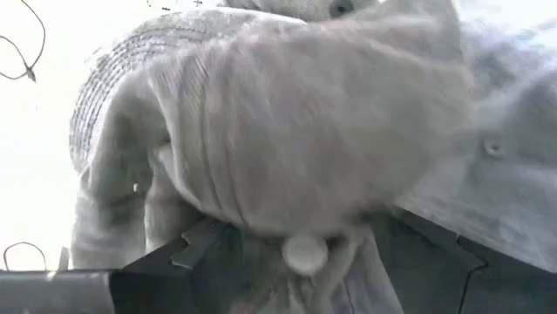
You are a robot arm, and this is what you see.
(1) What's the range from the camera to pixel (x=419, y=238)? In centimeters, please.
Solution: 7.5 centimeters
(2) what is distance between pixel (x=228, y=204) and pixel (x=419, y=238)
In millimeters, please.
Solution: 55 millimeters
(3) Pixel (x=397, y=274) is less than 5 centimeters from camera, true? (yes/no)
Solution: No
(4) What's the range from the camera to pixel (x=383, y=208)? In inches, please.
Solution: 3.6 inches
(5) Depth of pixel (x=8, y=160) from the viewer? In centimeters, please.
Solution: 176.8 centimeters
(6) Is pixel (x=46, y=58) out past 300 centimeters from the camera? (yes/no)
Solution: No
